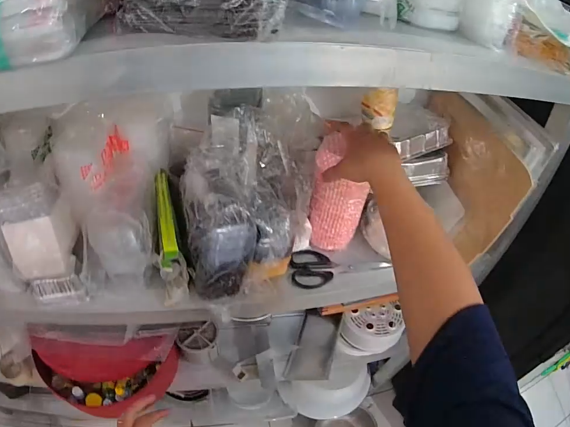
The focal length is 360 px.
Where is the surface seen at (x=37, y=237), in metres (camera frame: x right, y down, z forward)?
(-0.340, 0.040, 0.412)

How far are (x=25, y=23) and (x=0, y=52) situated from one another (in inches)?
1.48

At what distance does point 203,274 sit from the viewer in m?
0.503

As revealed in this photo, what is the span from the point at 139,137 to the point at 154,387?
1.804ft

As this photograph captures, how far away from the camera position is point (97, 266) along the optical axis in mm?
512

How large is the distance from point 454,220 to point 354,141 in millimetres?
285

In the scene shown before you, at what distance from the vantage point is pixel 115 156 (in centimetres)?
55.4

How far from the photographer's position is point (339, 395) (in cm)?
121.8

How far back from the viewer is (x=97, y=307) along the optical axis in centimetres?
53.2

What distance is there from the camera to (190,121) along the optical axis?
0.648m

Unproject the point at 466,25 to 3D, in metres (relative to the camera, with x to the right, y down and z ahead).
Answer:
(0.243, -0.232, 0.373)

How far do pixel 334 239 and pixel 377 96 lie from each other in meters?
0.264

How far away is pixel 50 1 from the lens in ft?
0.635

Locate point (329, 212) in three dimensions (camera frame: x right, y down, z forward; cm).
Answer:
(7.6, -0.1, 61.0)

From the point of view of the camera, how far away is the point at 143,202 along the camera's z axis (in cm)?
52.3

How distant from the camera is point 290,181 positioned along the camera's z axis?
1.884 ft

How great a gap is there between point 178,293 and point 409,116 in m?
0.504
